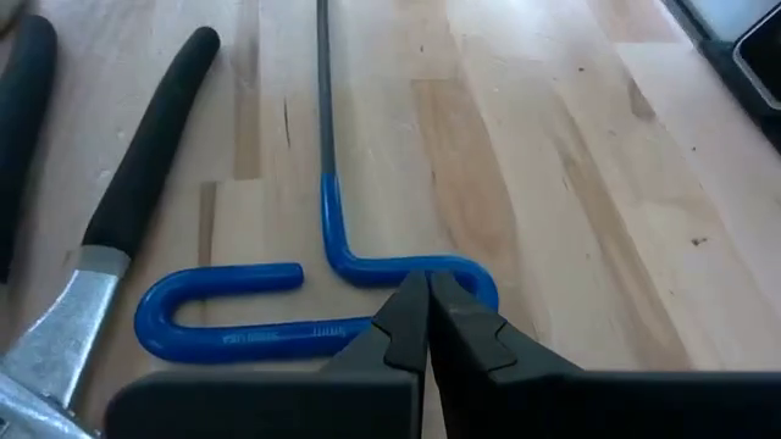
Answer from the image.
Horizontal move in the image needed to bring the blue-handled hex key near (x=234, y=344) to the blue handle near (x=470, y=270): right.
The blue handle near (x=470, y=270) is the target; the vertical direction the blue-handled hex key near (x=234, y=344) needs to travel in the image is up.
